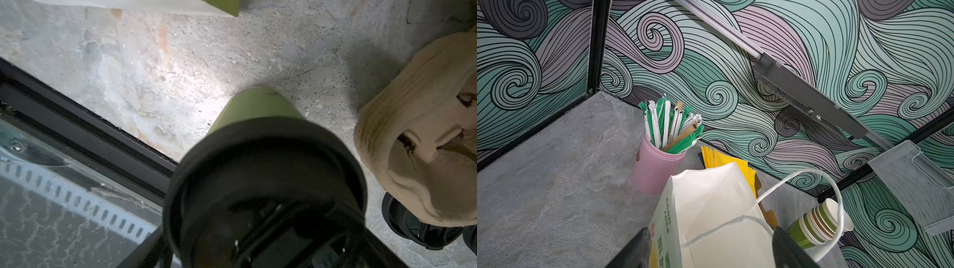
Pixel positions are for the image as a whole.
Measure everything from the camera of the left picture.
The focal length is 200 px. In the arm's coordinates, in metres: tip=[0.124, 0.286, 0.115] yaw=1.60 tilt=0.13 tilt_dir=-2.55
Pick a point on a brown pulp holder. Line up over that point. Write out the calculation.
Brown pulp holder: pixel (444, 144)
Spot straight below the gripper: (264, 132)
Offset right in the picture ≈ 0.145 m
Offset up in the picture ≈ 0.005 m, ignoring height (the point only appears below the landing spot because of the viewpoint)
Picture right, in the arm's axes = (cos(yaw), sin(yaw)) = (cos(1.60), sin(1.60)) = (-0.029, 1.000)
Picture up, in the arm's axes = (-sin(yaw), cos(yaw)) = (-1.000, -0.029)
Move = offset right × picture right + offset up × picture up = 0.145 × (-0.029, 1.000) + 0.005 × (-1.000, -0.029) = (-0.009, 0.145) m
New position = tip + move = (0.124, 0.286) + (-0.009, 0.145) = (0.115, 0.431) m
Length of the move = √((-0.009)² + 0.145²) = 0.145 m
Lined up already (within 0.02 m)? 0.145 ≥ 0.02, so no
